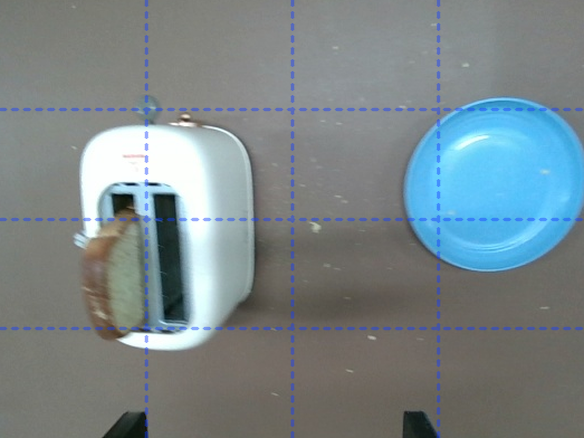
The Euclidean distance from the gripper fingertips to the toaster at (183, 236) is 10.9 in.
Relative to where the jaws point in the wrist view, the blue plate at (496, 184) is 4.6 in up.
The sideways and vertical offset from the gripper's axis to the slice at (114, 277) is 6.0 in left and 1.1 in up.
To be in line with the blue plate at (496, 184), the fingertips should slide 9.3 in right.
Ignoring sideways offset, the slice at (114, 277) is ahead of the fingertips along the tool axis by 8.1 in.
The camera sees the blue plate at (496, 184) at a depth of 20.0 in.
